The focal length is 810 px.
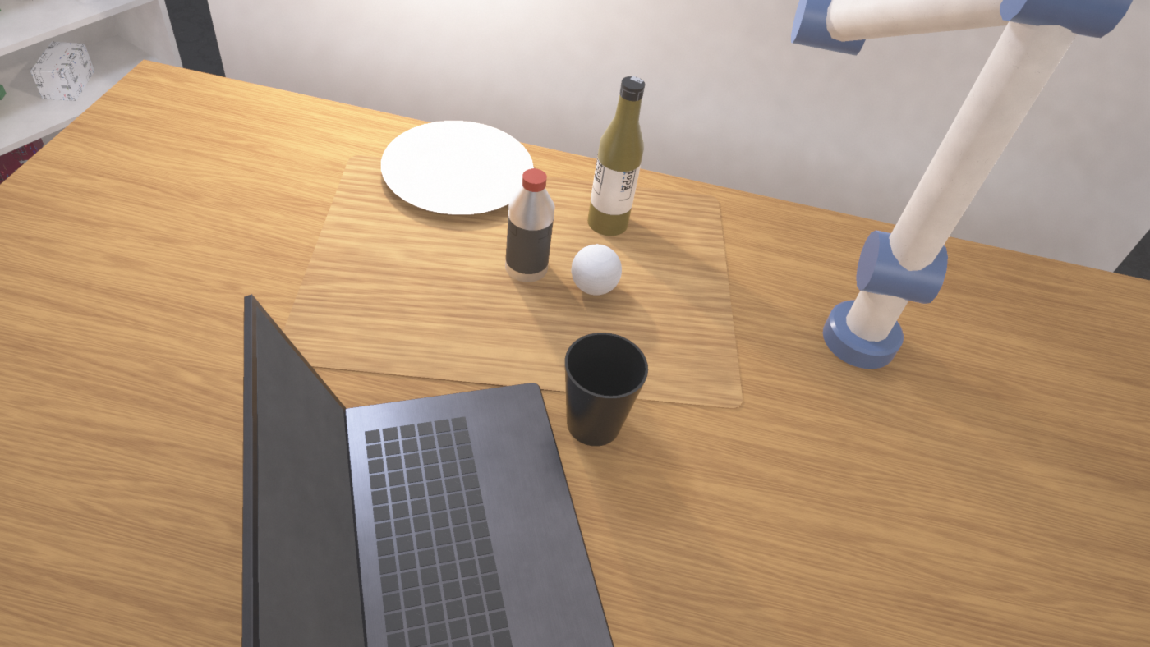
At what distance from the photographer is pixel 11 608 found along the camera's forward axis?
29.02 inches

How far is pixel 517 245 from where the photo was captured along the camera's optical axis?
103.8 cm

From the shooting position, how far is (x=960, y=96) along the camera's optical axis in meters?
1.32

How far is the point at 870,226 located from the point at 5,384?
1.16 metres

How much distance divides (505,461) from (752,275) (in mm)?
473

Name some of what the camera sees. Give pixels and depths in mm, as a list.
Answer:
- cup (604, 376): 932 mm
- bottle (530, 228): 1013 mm

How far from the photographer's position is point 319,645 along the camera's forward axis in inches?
25.07

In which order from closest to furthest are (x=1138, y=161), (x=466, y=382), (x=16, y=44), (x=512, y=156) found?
(x=466, y=382)
(x=512, y=156)
(x=1138, y=161)
(x=16, y=44)

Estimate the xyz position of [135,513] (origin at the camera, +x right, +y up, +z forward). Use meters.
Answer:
(-0.440, -0.191, 0.810)

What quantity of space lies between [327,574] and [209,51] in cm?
289.2

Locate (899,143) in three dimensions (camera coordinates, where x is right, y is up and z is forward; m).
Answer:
(0.565, 0.313, 1.405)

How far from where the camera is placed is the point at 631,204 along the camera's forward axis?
1139 mm

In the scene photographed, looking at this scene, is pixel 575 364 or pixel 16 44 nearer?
pixel 575 364

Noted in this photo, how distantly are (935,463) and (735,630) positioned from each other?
1.124 feet

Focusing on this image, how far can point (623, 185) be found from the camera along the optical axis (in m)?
1.10

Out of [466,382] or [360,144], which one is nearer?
[466,382]

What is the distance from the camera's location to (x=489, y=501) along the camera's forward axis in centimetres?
84.7

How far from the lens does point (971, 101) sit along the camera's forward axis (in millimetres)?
793
